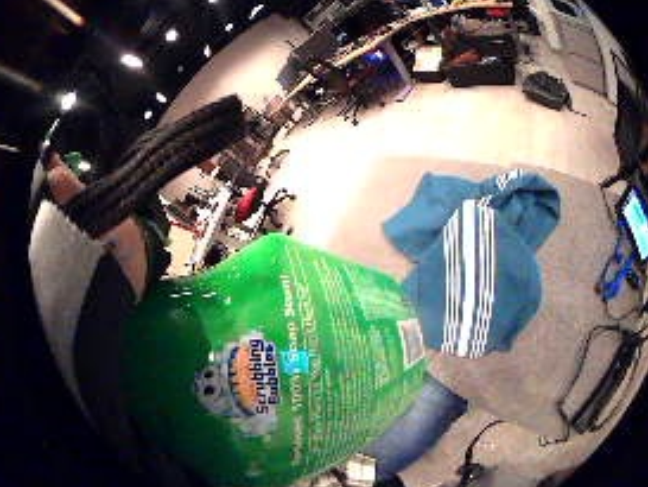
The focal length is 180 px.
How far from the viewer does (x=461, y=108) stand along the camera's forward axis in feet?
2.864

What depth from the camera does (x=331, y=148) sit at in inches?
77.26

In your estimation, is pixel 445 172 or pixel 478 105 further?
pixel 478 105

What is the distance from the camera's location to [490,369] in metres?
0.155

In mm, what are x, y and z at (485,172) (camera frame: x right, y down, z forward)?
(305, -136, 240)

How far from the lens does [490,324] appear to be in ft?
0.538

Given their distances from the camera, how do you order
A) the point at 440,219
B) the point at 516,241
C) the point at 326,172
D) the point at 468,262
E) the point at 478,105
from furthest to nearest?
the point at 326,172 → the point at 478,105 → the point at 440,219 → the point at 468,262 → the point at 516,241

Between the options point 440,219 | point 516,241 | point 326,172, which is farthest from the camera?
point 326,172

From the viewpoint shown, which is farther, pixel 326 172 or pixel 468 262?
pixel 326 172

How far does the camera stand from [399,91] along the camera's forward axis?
4.887 ft

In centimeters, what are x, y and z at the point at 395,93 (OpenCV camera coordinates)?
(75.9, -173.4, 154.0)

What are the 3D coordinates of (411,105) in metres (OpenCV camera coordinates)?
(0.803, -1.338, 1.296)

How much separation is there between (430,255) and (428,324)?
0.114 m

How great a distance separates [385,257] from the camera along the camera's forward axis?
0.364 meters

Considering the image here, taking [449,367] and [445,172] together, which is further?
[445,172]

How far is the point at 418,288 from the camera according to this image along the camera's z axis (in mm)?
255

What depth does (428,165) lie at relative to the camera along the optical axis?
0.354 meters

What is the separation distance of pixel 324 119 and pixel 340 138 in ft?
3.594

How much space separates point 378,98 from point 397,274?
7.903ft

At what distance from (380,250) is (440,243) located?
0.169 metres

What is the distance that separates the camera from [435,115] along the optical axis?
1.048 meters

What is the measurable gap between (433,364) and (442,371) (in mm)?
20

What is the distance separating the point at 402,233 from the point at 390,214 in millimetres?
90
